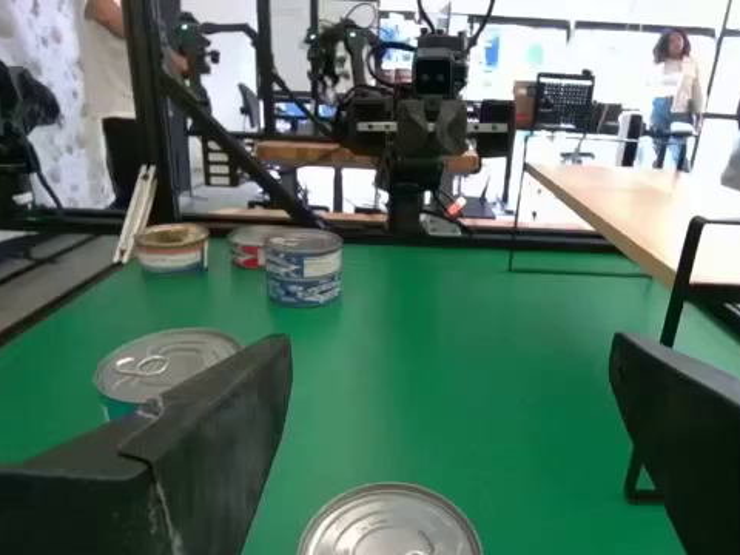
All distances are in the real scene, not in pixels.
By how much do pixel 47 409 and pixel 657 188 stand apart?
1.801 feet

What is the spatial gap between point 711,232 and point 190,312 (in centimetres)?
47.3

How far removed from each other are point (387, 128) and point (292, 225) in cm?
26.9

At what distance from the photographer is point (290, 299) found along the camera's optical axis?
55.4 cm

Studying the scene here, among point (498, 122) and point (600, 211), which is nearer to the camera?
point (600, 211)

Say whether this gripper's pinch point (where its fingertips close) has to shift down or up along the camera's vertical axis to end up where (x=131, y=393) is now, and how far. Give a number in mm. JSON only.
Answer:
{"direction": "down", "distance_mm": 48}

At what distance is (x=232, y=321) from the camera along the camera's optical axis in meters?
0.522

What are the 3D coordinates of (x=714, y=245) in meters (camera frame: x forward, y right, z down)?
(0.285, 0.209, -0.019)

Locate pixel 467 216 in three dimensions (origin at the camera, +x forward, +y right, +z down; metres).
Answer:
(0.844, 0.168, -0.104)

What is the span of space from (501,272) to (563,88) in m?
3.508

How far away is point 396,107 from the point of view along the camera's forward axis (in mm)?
568

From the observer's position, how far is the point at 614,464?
1.047 ft

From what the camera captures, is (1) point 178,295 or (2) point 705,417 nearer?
(2) point 705,417

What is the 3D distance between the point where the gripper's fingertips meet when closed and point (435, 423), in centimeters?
27.3

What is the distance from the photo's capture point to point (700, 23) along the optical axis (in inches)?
142.12

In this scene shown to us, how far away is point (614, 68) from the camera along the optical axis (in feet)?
12.638

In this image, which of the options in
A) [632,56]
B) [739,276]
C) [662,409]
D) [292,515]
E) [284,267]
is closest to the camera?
[662,409]

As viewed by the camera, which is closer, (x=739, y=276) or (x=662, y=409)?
(x=662, y=409)

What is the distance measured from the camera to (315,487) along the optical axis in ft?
1.013

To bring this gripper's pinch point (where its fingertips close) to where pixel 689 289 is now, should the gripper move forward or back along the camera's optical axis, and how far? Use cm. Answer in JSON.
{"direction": "forward", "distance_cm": 13.6}

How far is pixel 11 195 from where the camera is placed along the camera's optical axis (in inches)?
32.09

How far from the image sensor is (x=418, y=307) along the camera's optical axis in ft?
1.820

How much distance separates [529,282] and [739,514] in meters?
0.581

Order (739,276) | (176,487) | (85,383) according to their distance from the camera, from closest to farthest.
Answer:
(176,487), (739,276), (85,383)

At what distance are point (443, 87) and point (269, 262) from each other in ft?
0.909

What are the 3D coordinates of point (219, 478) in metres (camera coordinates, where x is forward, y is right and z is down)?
(0.075, -0.022, 0.029)

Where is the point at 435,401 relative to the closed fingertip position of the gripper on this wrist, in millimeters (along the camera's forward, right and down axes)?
(281, 31, 78)
